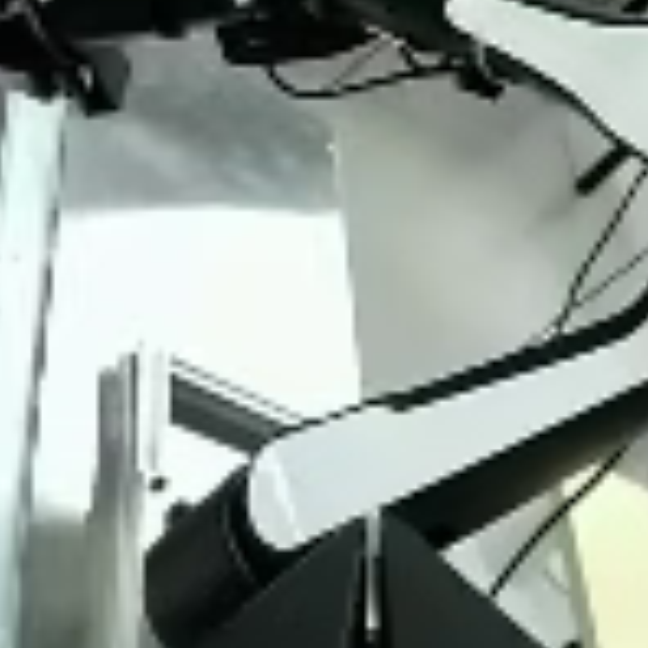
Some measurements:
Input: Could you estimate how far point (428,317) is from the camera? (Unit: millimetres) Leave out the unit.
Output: 2590
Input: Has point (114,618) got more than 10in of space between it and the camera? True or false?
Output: true
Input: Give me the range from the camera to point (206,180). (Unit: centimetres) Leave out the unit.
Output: 109.8
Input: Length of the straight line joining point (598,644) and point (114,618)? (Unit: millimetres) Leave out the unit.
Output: 358
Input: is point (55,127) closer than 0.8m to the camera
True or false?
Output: false
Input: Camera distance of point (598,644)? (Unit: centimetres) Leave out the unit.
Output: 98.8
